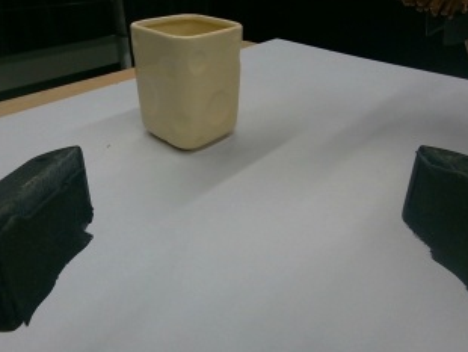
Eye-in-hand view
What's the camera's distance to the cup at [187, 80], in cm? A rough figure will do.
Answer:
Around 28 centimeters.
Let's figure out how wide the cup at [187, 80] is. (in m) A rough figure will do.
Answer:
Around 0.10 meters.
